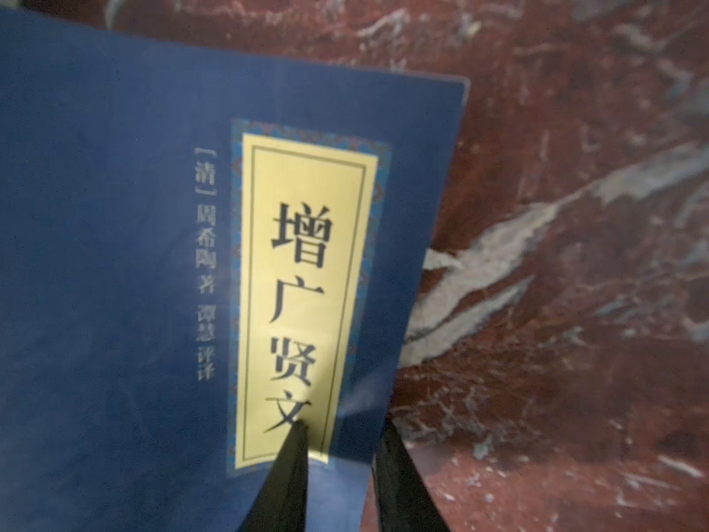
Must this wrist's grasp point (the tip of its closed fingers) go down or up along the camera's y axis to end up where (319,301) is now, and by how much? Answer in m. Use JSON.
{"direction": "up", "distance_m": 0.041}

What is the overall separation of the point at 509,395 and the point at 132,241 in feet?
0.338

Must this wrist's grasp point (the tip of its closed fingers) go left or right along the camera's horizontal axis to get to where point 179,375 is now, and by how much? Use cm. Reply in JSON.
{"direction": "left", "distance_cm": 4.6}

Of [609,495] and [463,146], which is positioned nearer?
[463,146]

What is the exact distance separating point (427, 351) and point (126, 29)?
10.7cm

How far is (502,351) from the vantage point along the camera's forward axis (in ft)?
0.264

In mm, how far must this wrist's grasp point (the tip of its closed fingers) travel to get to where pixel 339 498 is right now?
21

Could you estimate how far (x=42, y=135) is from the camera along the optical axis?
5.8cm

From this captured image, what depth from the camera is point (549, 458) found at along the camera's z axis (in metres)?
0.089

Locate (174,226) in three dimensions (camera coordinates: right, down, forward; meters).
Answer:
(-0.042, -0.009, 0.067)

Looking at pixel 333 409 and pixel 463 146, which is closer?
pixel 463 146

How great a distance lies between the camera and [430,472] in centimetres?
10.1

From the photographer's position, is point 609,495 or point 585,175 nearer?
point 585,175

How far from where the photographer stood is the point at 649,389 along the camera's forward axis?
76 mm

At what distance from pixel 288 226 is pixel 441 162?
0.036 metres

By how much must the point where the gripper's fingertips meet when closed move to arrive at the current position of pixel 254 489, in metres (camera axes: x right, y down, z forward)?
(-0.029, 0.020, 0.003)

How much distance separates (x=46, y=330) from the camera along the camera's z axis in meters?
0.069

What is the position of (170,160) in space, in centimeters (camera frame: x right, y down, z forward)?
(-4.0, -2.1, 6.2)

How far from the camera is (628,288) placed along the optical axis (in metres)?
0.069

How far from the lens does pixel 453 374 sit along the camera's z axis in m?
0.086

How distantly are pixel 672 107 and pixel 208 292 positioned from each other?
103mm

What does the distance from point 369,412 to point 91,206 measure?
0.275 ft

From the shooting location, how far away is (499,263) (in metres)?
0.073

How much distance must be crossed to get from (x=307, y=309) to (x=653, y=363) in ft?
0.271

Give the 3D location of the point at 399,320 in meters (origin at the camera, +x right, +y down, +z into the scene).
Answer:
(0.011, 0.013, 0.076)
